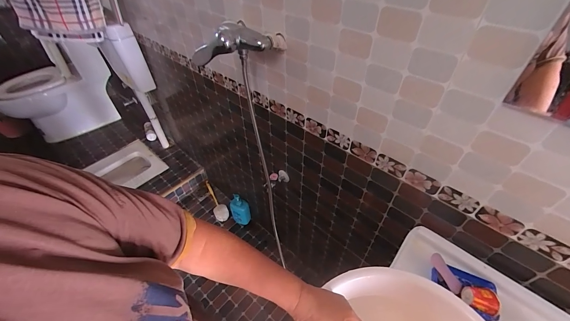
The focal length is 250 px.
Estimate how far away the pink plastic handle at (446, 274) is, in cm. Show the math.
Edges: (432, 254), (460, 293)
Actual span ≈ 10.4 cm
Apparent span = √((460 - 432)² + (293 - 254)²) = 48 px
Depth = focal length · actual span / apparent span = 250 · 10.4 / 48 = 54.2 cm
